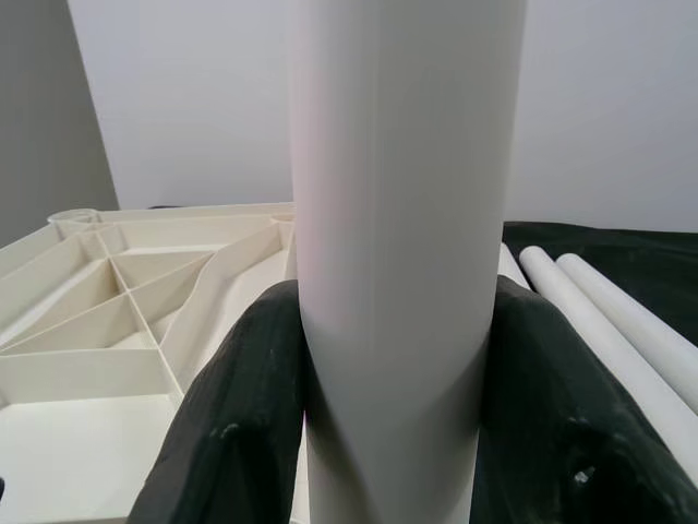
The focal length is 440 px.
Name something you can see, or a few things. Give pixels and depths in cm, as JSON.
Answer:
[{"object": "white leg", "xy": [404, 262], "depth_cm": 6.2}]

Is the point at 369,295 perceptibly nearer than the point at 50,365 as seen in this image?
Yes

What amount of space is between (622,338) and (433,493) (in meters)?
0.249

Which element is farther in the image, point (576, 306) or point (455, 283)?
point (576, 306)

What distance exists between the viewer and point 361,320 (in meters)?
0.065

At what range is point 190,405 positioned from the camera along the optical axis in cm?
6.1

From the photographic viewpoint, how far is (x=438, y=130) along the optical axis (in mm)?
59

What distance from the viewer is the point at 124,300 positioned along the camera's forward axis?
308 mm

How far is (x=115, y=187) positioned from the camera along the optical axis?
734mm

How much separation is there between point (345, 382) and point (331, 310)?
1.2 cm

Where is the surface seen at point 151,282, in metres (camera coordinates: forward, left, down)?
(0.332, 0.150, 0.019)

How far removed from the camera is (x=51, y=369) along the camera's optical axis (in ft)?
0.791

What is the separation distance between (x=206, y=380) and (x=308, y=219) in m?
0.028

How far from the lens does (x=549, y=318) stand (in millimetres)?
69

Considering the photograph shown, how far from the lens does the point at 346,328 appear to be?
0.066 meters

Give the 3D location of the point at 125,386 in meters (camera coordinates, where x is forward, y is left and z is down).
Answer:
(0.243, 0.124, 0.072)

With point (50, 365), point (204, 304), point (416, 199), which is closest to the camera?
point (416, 199)
